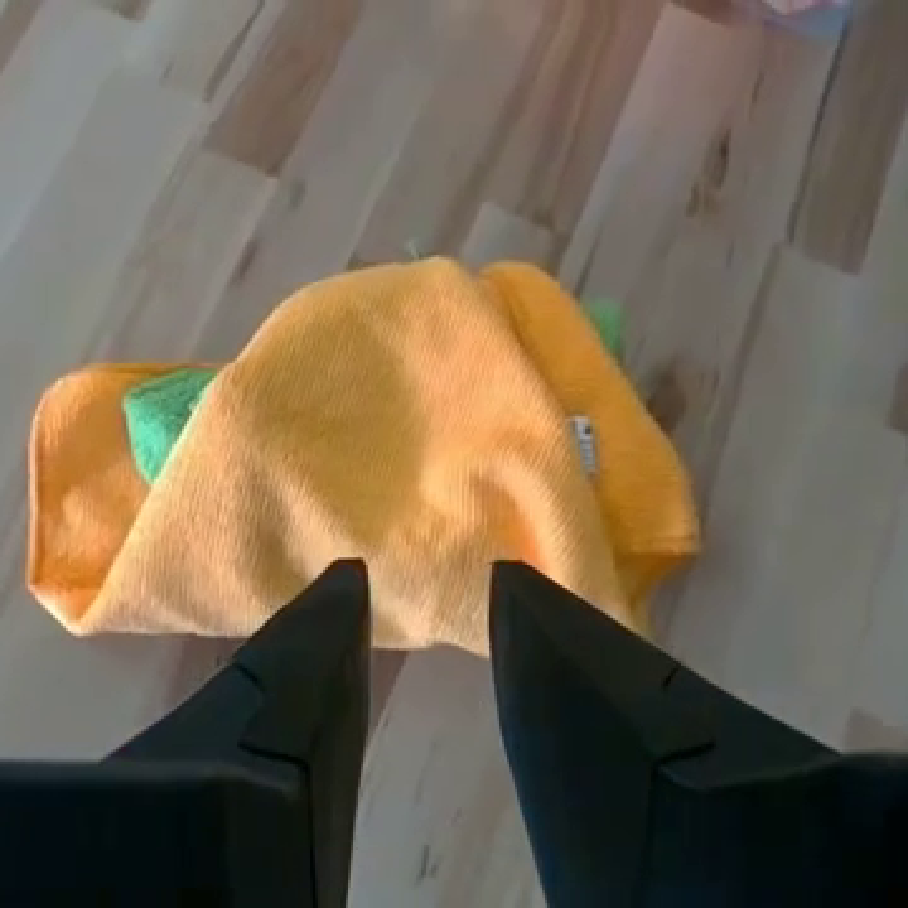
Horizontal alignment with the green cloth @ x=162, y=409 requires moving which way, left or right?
left
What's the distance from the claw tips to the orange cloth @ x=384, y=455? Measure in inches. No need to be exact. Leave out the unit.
7
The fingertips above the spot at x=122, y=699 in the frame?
yes
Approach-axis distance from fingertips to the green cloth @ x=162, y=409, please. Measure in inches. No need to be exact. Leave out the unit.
8
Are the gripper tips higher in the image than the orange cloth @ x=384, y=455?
no
